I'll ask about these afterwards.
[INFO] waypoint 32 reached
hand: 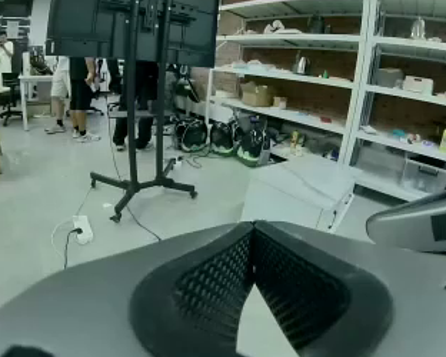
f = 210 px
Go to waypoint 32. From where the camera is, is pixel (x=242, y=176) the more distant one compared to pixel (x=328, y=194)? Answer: Yes
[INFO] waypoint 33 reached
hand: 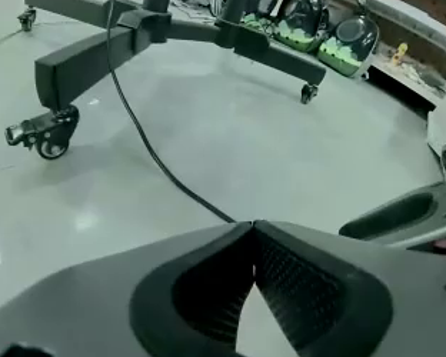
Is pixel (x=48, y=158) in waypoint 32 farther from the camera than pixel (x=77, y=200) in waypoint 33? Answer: Yes
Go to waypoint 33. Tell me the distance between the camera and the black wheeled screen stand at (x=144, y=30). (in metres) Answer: 0.29 m
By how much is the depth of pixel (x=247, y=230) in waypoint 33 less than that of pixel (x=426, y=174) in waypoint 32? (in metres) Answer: 1.34 m
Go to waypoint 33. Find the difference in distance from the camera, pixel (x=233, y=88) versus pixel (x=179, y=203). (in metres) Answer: 0.24 m
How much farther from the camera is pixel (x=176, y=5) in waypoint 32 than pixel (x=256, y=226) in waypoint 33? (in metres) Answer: 1.05 m
